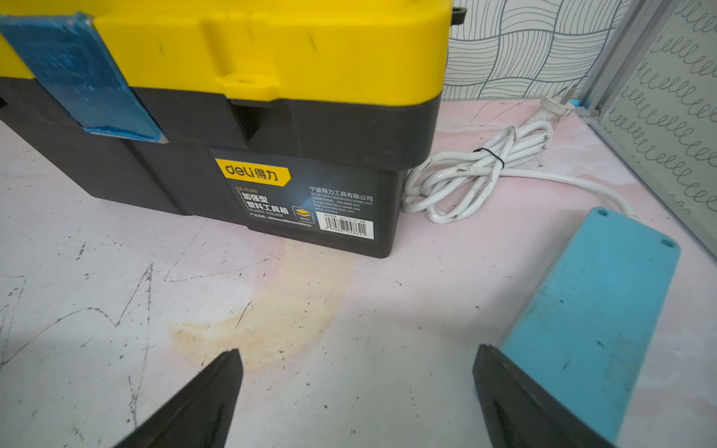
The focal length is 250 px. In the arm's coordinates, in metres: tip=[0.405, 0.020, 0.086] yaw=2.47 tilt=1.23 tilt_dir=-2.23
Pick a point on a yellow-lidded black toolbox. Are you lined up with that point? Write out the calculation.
Yellow-lidded black toolbox: pixel (255, 114)
Going straight down, the gripper lands at: (361, 402)
Error right in the image ≈ -0.046 m
Error up in the image ≈ 0.086 m
Image right, in the arm's axes = (cos(yaw), sin(yaw)) = (cos(2.47), sin(2.47)) = (-0.783, 0.622)
Image up, in the arm's axes = (-sin(yaw), cos(yaw)) = (-0.622, -0.783)
Move = error right · image right + error up · image up = -0.046 · (-0.783, 0.622) + 0.086 · (-0.622, -0.783) = (-0.017, -0.096) m
New position = tip + move = (0.405, 0.020) + (-0.017, -0.096) = (0.388, -0.076) m
Distance to move = √((-0.017)² + (-0.096)²) = 0.097 m
Lined up (within 0.02 m)? 0.097 ≥ 0.02, so no
